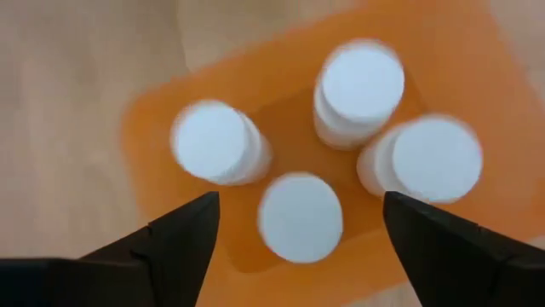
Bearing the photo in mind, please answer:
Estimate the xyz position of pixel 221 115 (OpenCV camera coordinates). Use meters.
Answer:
(-0.023, -0.018, 0.129)

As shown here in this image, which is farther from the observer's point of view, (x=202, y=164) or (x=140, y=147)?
(x=140, y=147)

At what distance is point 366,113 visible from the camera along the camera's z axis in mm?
115

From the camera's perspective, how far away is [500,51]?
193mm

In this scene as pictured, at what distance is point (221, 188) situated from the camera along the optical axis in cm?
20.3

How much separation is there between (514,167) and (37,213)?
353mm

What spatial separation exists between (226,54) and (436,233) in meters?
0.189

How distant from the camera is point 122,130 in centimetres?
21.7

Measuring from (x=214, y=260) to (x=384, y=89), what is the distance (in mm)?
159

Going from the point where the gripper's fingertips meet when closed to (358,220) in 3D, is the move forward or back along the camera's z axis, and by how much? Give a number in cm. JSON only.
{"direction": "forward", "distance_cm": 7.9}

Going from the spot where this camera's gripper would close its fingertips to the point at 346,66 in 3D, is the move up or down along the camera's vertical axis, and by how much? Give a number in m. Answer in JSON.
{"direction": "up", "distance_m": 0.056}

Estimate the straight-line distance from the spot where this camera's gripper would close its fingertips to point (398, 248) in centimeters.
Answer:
3.9

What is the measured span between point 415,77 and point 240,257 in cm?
18.0

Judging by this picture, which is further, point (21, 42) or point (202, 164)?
point (21, 42)

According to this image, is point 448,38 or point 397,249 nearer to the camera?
point 397,249

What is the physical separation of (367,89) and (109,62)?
0.213 metres

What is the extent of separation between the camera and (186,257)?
77mm

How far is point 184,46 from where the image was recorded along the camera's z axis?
0.220 m

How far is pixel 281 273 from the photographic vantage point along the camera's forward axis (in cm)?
19.2

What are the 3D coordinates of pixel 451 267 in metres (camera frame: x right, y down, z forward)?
(0.046, 0.029, 0.070)

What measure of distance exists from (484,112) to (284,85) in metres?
0.141

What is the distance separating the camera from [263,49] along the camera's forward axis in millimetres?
212

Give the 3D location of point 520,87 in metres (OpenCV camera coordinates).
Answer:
(0.172, -0.046, 0.188)

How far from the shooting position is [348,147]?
0.178 m

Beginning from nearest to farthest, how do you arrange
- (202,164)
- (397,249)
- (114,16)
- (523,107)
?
1. (397,249)
2. (202,164)
3. (523,107)
4. (114,16)

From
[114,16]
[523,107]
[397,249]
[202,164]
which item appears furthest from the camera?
[114,16]

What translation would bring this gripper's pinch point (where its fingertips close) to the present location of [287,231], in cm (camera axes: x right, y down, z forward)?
(-0.4, 1.5, 1.1)
